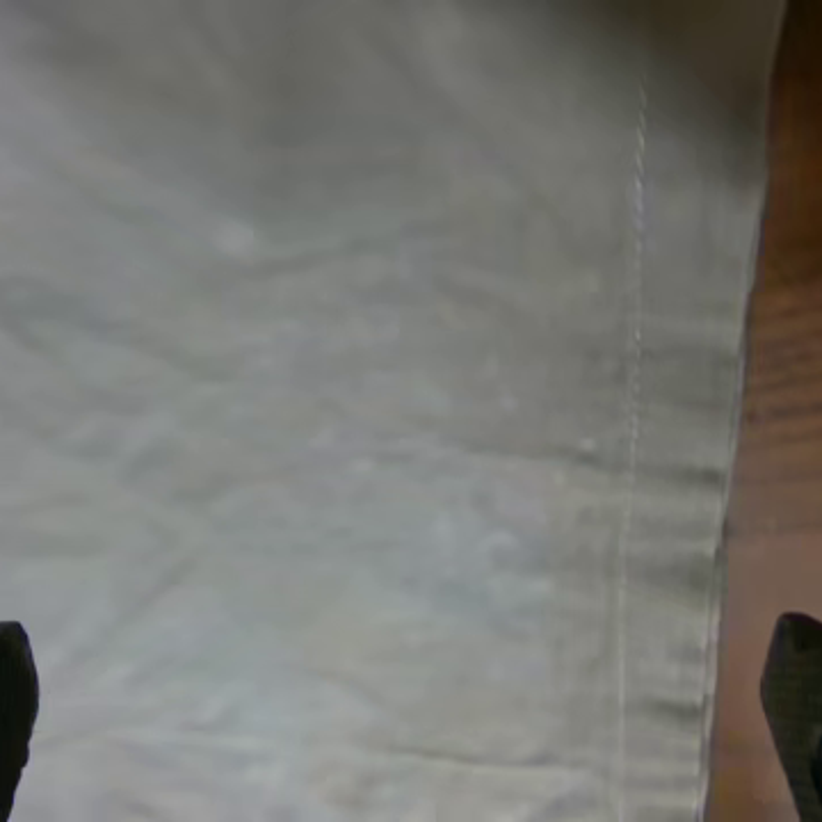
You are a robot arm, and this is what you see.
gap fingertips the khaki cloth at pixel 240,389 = 8 cm.
